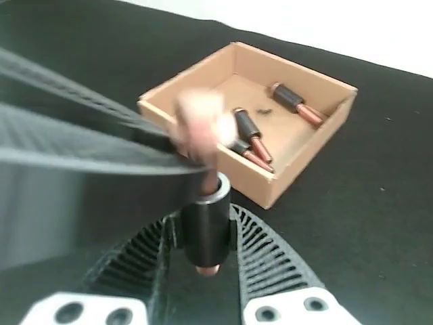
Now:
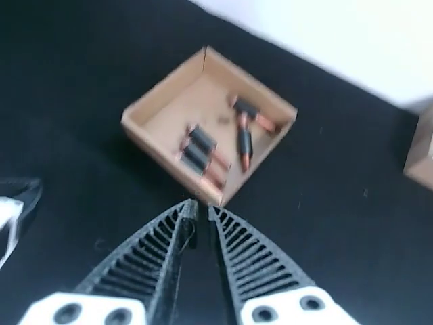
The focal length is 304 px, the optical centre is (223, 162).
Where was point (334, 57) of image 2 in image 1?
[384, 48]
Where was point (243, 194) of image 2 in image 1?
[299, 188]
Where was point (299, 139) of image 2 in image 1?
[362, 126]
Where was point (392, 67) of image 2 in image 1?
out of view
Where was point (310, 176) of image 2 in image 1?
[387, 165]
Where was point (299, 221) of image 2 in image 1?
[387, 220]
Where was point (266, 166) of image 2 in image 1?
[325, 156]
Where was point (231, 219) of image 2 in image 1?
on the gripper
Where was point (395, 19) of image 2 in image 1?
out of view
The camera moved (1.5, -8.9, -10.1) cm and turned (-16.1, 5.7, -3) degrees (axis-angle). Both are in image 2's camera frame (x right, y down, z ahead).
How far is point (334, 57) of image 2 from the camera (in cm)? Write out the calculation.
Match in image 1: (384, 48)
Lens distortion: small
Without the rotation = (384, 48) rotated by (16.1, -5.7, 3) degrees = (377, -45)
Shift in y = -45 − 57 = -102 px
Pixels from centre = -45 − 162 = -207 px
Depth = (focal length × move down − pixels from centre × move ahead) ÷ shift = (304 × (-8.9) − (-207) × (-10.1)) ÷ (-102) = (-2705.6 − 2090.7) ÷ (-102) = -4796.3 ÷ (-102) = 47.0 cm
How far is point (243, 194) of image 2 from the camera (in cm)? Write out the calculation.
Match in image 1: (299, 188)
Lens distortion: small
Without the rotation = (299, 188) rotated by (16.1, -5.7, 3) degrees = (269, 105)
Shift in y = 105 − 194 = -89 px
Pixels from centre = 105 − 162 = -57 px
Depth = (focal length × move down − pixels from centre × move ahead) ÷ shift = (304 × (-8.9) − (-57) × (-10.1)) ÷ (-89) = (-2705.6 − 575.7) ÷ (-89) = -3281.3 ÷ (-89) = 36.9 cm
